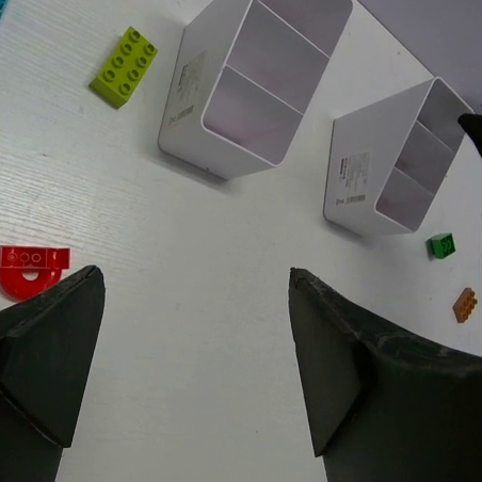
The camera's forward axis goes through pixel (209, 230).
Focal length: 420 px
**Question:** xyz of the label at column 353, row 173 relative to the camera, in mm, axes x right, y down, z forward.
**Answer:** 172, -68, 498

